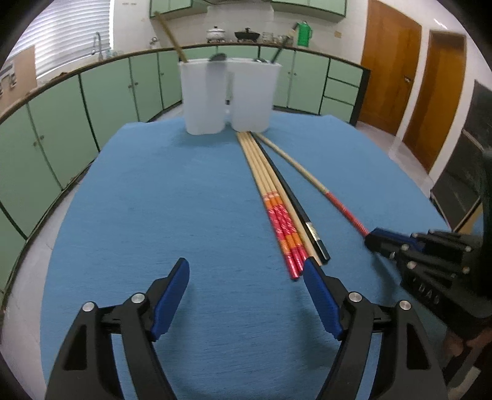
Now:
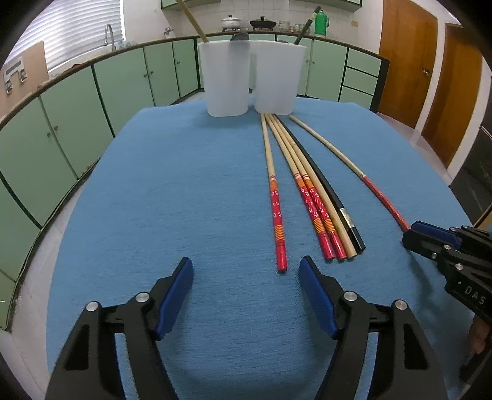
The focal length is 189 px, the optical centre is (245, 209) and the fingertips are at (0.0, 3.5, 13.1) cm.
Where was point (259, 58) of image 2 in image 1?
[236, 78]
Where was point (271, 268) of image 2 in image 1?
[248, 278]
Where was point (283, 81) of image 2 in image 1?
[258, 99]
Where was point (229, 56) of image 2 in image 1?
[207, 76]
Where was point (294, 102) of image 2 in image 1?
[270, 119]
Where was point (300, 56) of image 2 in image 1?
[275, 75]
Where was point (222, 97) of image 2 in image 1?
[199, 115]
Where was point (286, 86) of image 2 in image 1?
[260, 104]
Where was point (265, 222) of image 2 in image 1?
[239, 237]
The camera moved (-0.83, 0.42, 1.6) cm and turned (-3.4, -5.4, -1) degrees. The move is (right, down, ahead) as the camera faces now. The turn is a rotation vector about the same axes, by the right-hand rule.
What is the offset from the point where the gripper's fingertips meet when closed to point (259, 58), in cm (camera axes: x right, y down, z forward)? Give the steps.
Match in image 1: (236, 78)
Lens distortion: too large to triangulate
Depth ≈ 19.4 cm
Right of the camera ≈ 1.8 cm
Down from the camera ≈ -20.3 cm
Offset = (right, down, depth) - fingertips = (1.8, -20.3, 19.4) - (0.0, 3.5, 13.1) = (1.8, -23.8, 6.3) cm
Between the fingers? no
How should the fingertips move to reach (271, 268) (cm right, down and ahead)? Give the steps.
Match in image 1: (248, 278)
Lens distortion: too large to triangulate
Depth ≈ 11.9 cm
Right of the camera ≈ 1.7 cm
Down from the camera ≈ 3.9 cm
Offset = (right, down, depth) - fingertips = (1.7, 3.9, 11.9) - (0.0, 3.5, 13.1) = (1.7, 0.4, -1.2) cm
Between the fingers? yes
